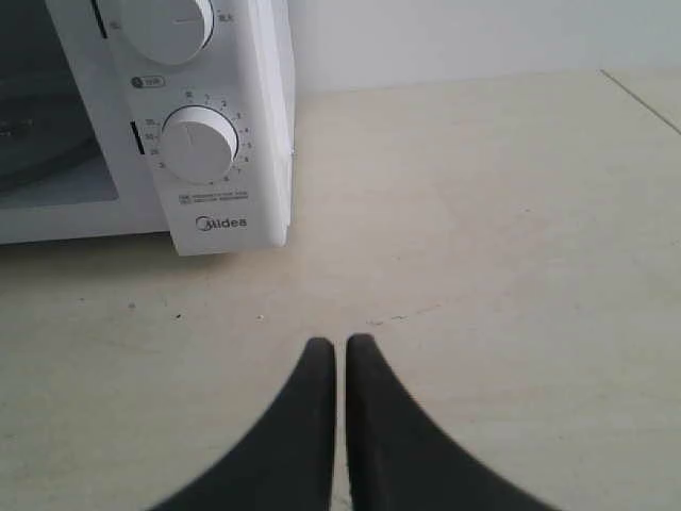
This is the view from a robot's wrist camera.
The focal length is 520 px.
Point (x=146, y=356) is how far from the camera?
33.5 centimetres
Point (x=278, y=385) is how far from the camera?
31.0 centimetres
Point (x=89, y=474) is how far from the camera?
27.5 centimetres
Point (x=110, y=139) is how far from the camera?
34.8 centimetres
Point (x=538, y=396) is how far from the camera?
29.4 centimetres
